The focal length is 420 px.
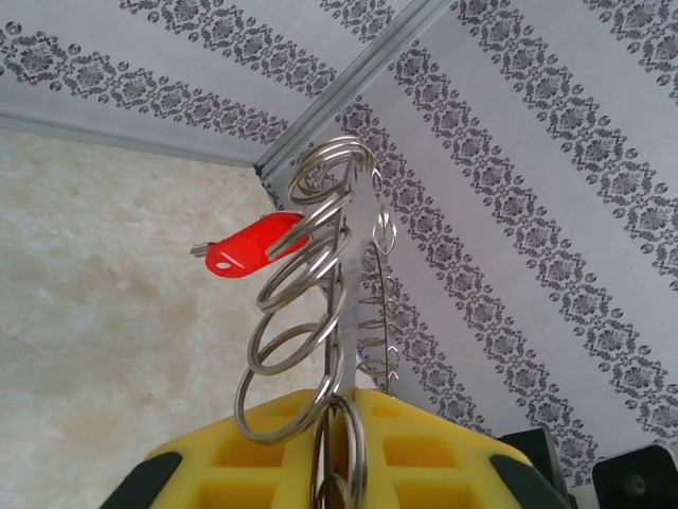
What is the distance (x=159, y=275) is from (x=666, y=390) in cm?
69.3

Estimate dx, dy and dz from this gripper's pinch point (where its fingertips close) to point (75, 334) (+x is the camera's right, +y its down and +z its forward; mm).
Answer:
(-247, 39, 303)

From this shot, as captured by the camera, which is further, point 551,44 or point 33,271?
point 551,44

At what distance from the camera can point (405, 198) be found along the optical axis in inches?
29.43

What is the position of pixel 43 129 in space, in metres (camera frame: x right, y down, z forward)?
(-0.353, -0.157, 0.505)

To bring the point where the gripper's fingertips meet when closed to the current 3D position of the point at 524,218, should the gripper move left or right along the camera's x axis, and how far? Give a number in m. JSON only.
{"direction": "right", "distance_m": 0.299}

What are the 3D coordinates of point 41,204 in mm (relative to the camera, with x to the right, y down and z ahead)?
(-314, -58, 446)

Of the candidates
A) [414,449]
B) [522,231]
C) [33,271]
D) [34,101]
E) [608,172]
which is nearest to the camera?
[414,449]

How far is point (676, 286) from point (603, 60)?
326mm

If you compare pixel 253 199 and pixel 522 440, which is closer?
pixel 522 440

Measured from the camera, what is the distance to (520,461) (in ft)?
0.205

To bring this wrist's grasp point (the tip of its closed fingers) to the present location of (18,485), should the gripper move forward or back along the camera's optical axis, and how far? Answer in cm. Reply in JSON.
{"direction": "forward", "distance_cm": 21.3}

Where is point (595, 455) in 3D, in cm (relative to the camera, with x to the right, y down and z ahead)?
(39.4, 29.4, 61.4)

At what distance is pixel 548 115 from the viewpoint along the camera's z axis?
61.9 cm

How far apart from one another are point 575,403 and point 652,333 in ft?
0.484

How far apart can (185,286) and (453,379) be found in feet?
1.549

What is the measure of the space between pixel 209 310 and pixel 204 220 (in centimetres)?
15.9

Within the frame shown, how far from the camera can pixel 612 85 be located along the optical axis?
0.574m

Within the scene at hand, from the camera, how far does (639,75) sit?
558mm

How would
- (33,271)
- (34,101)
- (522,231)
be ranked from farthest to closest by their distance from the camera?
(522,231) > (34,101) > (33,271)

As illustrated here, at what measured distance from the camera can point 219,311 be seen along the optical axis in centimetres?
55.0

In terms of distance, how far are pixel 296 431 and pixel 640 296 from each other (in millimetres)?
666

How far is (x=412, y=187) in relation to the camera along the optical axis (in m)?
0.739

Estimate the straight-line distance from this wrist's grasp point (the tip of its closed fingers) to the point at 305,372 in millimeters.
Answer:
529

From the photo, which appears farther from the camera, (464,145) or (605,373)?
(464,145)

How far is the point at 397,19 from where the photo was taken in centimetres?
70.3

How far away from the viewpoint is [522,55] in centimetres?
63.1
